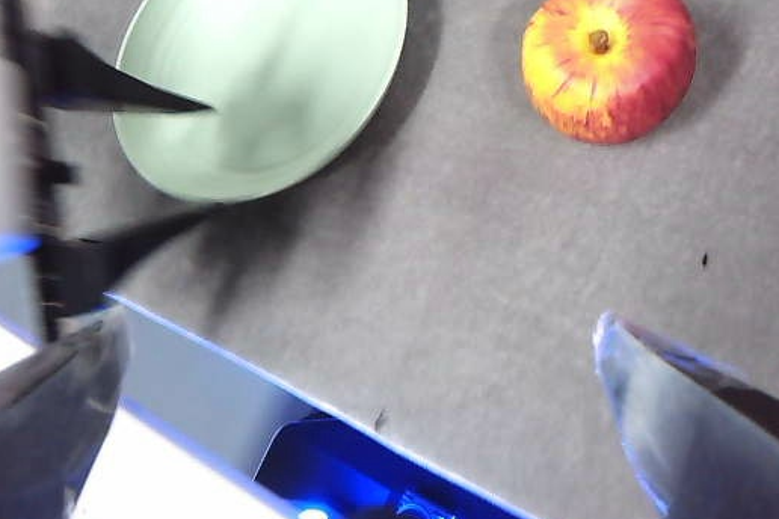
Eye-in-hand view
left/right shift for the apple (meters):
right: 0.099
fingers-to-apple vertical offset, tool frame (meters):
up: 0.028
end-effector offset to the plate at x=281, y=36 (meters):
left: 0.054, then up: 0.014, then forward: 0.325
the apple approach depth from fingertips (meters):
0.164
